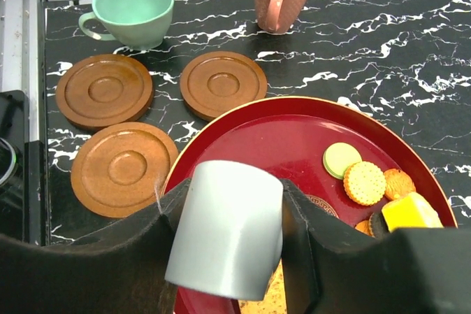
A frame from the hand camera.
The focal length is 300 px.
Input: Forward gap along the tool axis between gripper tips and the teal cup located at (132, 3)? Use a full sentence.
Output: For the fingertips to be even with the teal cup located at (132, 3), the arm must advance 32.2 cm.
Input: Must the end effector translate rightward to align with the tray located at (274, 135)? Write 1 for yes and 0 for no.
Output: 1
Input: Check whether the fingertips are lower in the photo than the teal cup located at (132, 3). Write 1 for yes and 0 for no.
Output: 1.
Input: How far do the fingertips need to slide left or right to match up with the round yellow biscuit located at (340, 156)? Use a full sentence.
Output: The off-center distance of the round yellow biscuit located at (340, 156) from the gripper centerline is 11.2 cm to the right.
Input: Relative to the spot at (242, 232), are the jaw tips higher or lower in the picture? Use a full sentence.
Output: The jaw tips are higher in the picture.
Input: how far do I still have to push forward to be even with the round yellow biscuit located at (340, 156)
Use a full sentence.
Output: Ignoring sideways offset, the round yellow biscuit located at (340, 156) is ahead of the fingertips along the approach axis by 13.3 cm.
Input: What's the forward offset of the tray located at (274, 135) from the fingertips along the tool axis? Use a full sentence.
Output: The gripper's remaining advance to be level with the tray located at (274, 135) is 16.2 cm.
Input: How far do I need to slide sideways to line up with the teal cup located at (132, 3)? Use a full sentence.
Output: The left/right displacement of the teal cup located at (132, 3) relative to the tool tip is 14.5 cm to the left.
